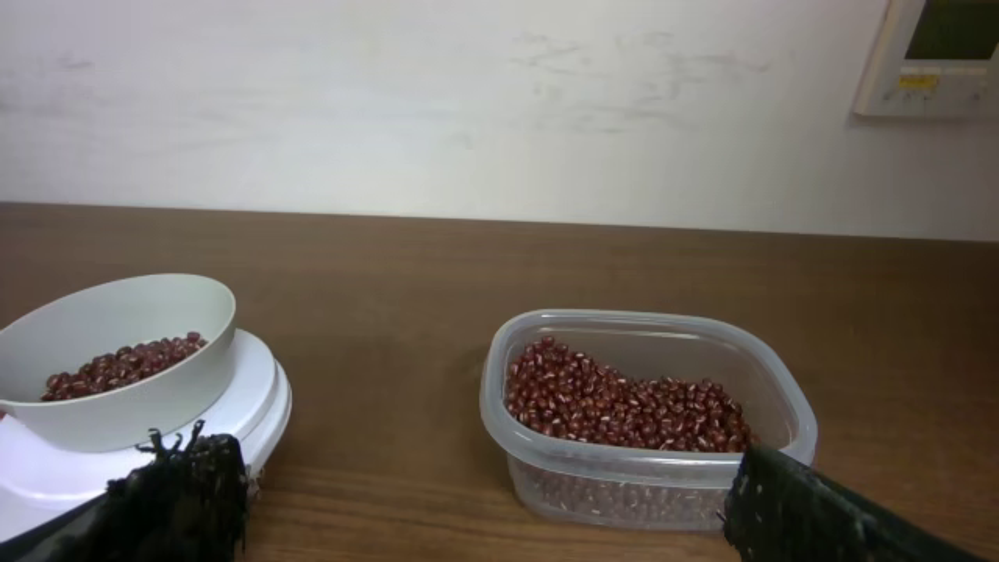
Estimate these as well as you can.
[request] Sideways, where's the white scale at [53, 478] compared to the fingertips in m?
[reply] left by 0.221
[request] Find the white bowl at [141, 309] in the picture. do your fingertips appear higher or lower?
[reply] lower
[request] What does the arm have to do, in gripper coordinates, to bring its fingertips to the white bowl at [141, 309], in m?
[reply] left by 0.231, down by 0.081 and forward by 0.215
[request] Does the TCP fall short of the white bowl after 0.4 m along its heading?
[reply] no
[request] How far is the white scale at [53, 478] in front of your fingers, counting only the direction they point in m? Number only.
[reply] 0.113
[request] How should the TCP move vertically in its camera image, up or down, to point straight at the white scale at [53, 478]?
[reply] down
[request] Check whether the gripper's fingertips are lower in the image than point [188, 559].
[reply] no
